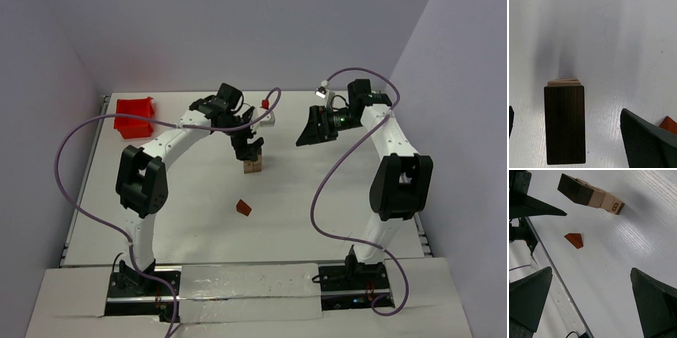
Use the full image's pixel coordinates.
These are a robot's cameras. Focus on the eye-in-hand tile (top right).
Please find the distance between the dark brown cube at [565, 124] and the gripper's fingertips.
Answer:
roughly 0.6 inches
